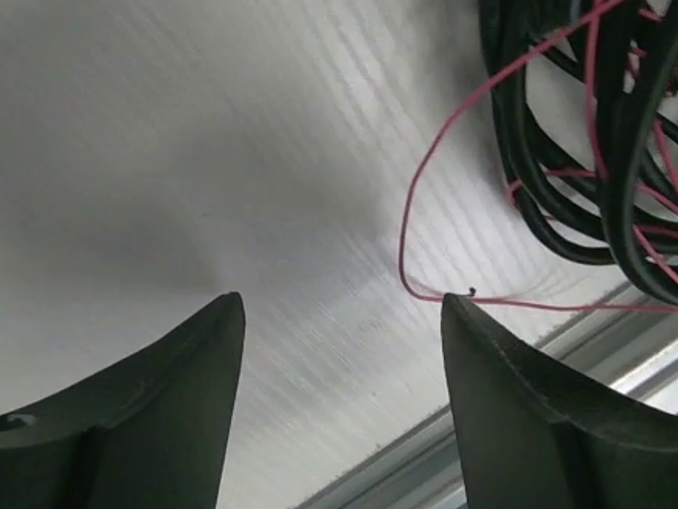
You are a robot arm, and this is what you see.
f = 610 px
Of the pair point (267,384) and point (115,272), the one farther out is point (267,384).
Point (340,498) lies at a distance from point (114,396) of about 15 centimetres.
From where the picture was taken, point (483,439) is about 11 centimetres away.
